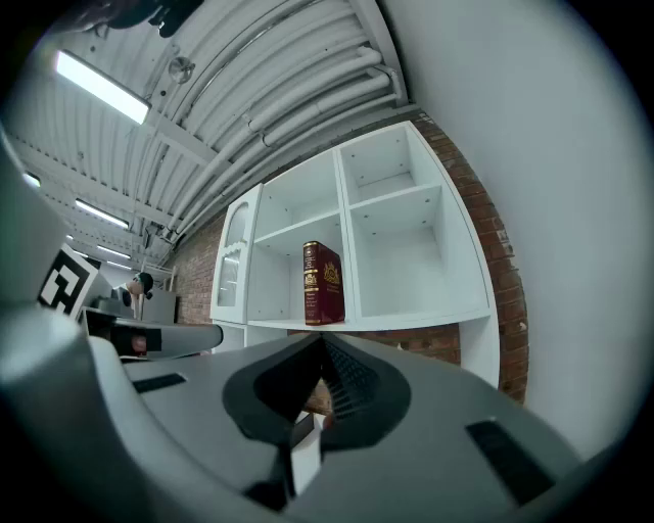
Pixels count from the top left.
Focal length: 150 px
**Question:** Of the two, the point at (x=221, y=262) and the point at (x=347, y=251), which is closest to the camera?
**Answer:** Looks like the point at (x=347, y=251).

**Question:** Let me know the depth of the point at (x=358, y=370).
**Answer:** 7.0 centimetres.

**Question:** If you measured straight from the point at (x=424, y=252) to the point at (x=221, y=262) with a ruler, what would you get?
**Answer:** The distance is about 89.9 centimetres.

